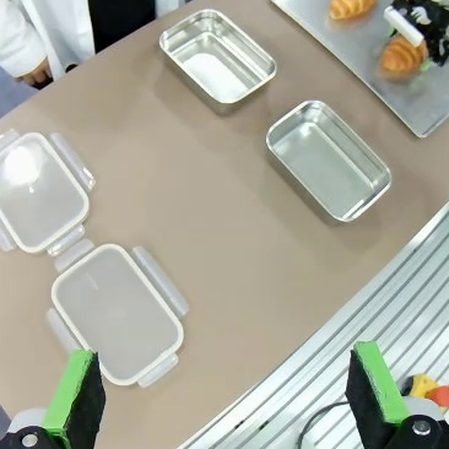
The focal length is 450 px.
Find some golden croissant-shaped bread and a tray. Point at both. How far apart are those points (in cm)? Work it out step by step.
Golden croissant-shaped bread: pixel (355, 0), depth ≈ 76.4 cm
Tray: pixel (322, 155), depth ≈ 70.0 cm
Difference in the image plane ≈ 34.4 cm
Depth difference = 76.4 - 70.0 = 6.4 cm
Distance = sqrt(difference in the image plane^2 + depth difference^2) = sqrt(34.4^2 + 6.4^2) = 35.0 cm
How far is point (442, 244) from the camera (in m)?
0.831
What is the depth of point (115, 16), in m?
0.791
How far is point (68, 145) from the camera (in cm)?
68.0
